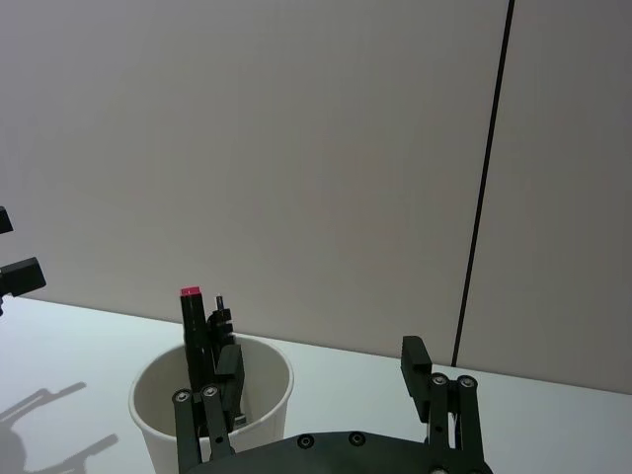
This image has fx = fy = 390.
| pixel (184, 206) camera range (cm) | 42.4 |
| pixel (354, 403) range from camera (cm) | 35.7 |
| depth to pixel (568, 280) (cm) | 34.6 |
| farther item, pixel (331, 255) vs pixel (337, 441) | pixel (331, 255) |
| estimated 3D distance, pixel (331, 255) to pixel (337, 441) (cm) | 29.9 |
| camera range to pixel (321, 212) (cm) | 38.6 |
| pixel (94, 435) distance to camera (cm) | 32.2 |
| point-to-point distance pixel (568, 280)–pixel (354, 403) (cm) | 22.3 |
